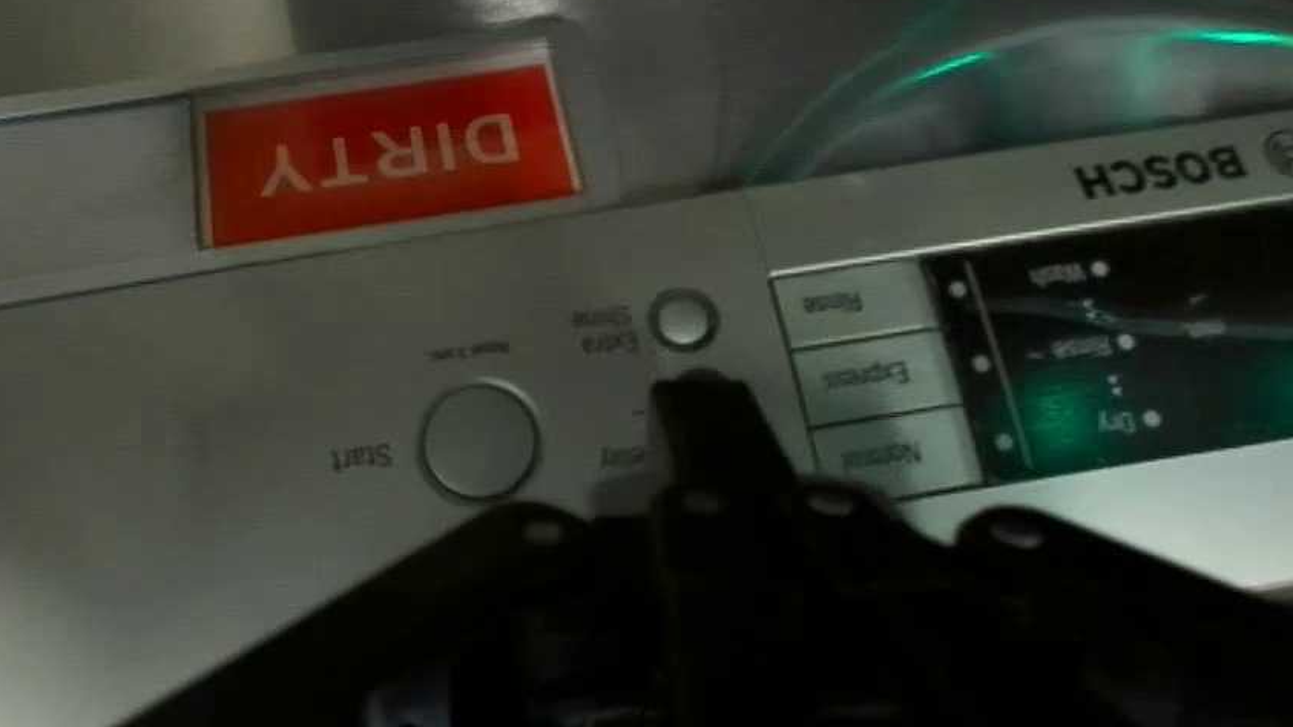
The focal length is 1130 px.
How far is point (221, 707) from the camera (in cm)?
9.2
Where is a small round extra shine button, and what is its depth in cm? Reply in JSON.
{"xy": [686, 321], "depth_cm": 21.1}
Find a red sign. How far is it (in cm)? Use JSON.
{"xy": [390, 157], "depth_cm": 23.6}
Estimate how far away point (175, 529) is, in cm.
19.8
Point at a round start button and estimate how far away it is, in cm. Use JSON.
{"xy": [480, 440], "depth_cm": 20.3}
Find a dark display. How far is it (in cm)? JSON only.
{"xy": [1238, 321], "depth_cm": 21.3}
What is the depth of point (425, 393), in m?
0.207
